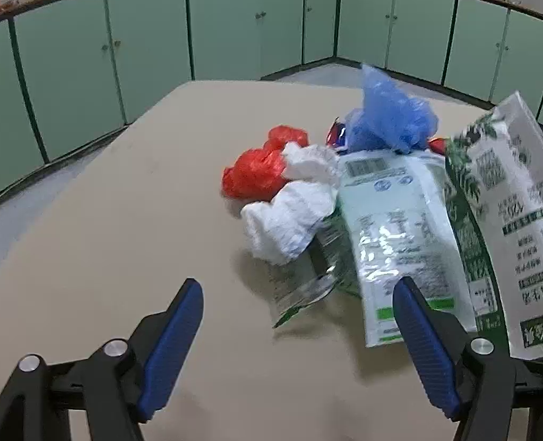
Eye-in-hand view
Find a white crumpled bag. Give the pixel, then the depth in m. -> (293, 217), 0.190 meters
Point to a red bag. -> (253, 174)
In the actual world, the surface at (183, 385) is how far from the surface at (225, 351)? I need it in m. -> 0.032
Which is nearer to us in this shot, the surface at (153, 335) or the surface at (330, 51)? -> surface at (153, 335)
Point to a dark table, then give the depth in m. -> not in the image
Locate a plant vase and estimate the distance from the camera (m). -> not in view
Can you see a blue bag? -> yes
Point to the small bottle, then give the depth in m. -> no small bottle in view
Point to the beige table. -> (112, 259)
